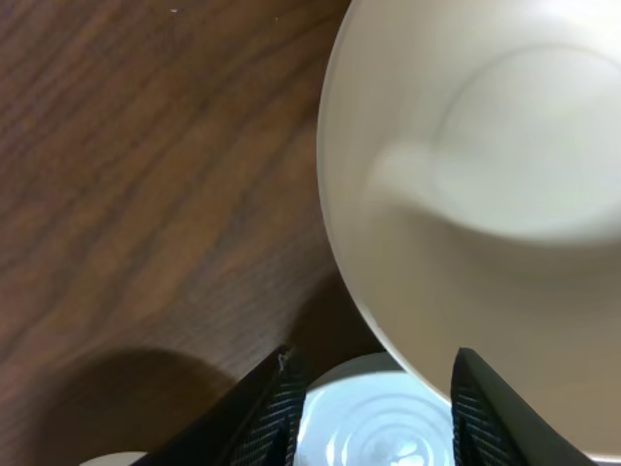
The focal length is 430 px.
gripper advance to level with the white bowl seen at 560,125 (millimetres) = 101
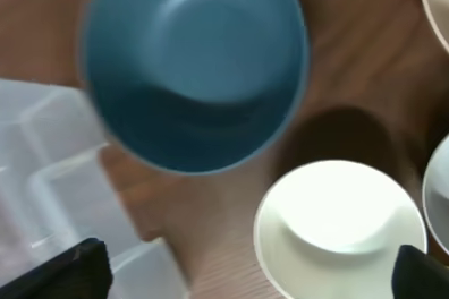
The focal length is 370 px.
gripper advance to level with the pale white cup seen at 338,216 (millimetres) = 177
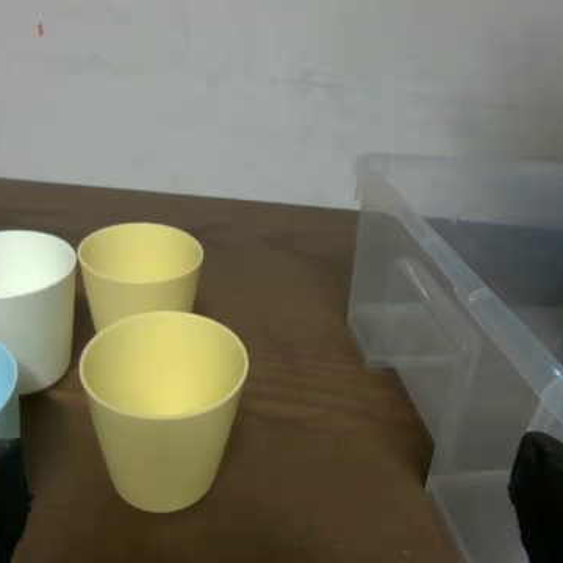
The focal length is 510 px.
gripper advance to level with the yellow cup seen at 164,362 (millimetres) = 155
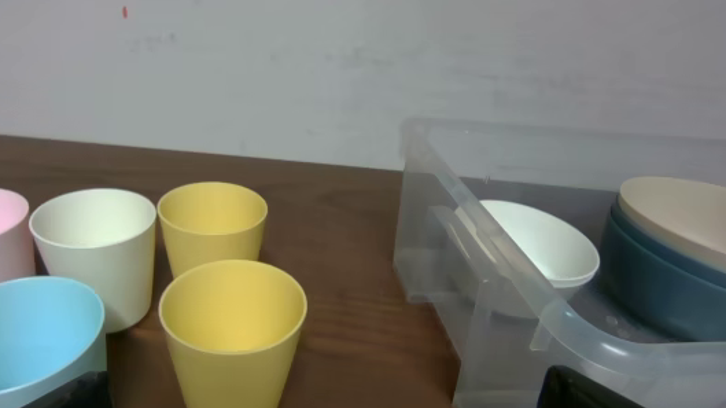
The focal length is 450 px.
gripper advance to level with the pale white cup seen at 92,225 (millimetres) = 223
